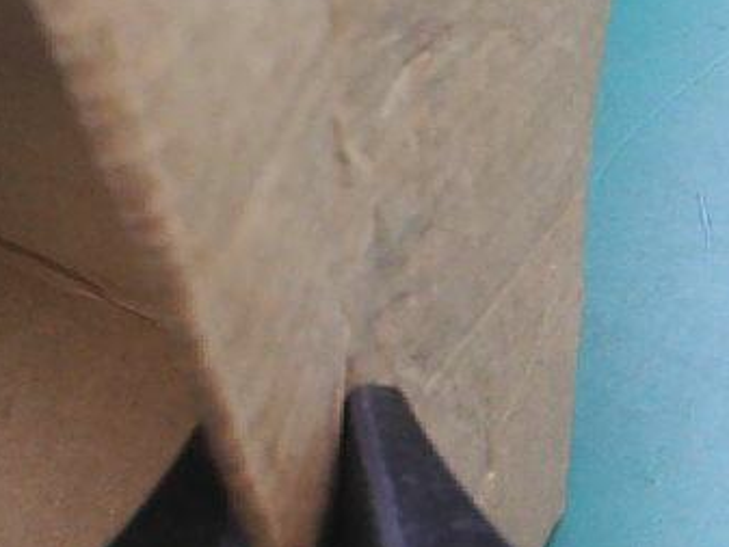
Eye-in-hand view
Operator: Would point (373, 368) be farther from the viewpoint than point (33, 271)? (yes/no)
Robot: no
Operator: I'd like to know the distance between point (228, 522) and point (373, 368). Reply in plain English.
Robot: The straight-line distance between point (228, 522) and point (373, 368) is 31 millimetres.
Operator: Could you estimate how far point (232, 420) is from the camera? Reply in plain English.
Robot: Point (232, 420) is at a depth of 81 millimetres.
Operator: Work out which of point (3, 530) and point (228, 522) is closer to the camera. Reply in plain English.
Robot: Between point (228, 522) and point (3, 530), the nearer to the camera turns out to be point (228, 522).
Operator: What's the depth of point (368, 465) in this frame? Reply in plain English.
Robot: The distance between the lens and point (368, 465) is 100 millimetres.
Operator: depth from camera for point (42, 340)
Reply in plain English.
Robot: As far as I can tell, point (42, 340) is 221 millimetres from the camera.
